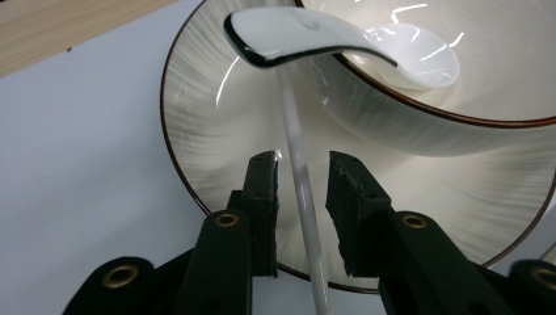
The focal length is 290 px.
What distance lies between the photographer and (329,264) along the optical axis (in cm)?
9.2

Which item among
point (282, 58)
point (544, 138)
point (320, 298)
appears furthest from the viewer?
point (544, 138)

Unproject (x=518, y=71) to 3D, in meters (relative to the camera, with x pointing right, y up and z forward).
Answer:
(0.103, 0.037, 0.121)

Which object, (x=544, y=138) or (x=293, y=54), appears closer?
(x=293, y=54)

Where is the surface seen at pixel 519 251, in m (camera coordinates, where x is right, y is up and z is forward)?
(0.116, -0.045, 0.135)

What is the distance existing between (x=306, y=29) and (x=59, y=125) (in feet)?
0.501

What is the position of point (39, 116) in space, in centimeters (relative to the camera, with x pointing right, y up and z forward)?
(-13.2, 2.3, 15.6)

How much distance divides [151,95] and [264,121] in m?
0.068

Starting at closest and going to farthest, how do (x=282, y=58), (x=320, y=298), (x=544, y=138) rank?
(x=282, y=58), (x=320, y=298), (x=544, y=138)

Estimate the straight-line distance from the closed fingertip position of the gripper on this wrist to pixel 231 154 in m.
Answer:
0.043

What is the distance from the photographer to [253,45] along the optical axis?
6.1 cm

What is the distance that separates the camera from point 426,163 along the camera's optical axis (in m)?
0.143

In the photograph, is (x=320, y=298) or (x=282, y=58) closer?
(x=282, y=58)

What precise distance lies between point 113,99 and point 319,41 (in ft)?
0.454

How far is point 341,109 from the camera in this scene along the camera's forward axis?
0.328ft

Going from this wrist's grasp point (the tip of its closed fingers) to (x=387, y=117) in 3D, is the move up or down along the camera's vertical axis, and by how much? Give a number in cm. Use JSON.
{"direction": "up", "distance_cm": 2.0}

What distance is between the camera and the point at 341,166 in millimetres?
90

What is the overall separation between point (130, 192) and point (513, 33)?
194mm

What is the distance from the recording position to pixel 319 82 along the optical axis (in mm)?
100

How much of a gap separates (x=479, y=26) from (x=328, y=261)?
0.134 m

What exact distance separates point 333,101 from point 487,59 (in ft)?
0.296

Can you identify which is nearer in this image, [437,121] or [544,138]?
[437,121]

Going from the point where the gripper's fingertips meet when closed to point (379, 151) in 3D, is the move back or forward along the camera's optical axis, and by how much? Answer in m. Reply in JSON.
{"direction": "forward", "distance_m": 0.031}

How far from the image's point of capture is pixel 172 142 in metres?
0.118

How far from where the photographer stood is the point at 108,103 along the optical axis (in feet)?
0.524

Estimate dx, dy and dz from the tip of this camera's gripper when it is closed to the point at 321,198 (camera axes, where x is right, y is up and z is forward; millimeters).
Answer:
(11, -11, 17)

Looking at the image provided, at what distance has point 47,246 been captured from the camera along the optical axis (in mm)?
133
